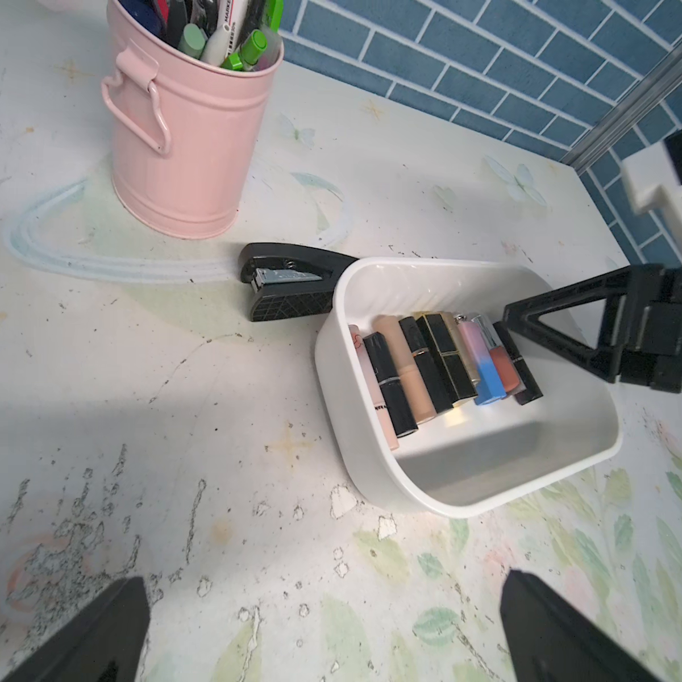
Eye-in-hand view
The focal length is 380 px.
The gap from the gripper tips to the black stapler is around 22.1 centimetres.
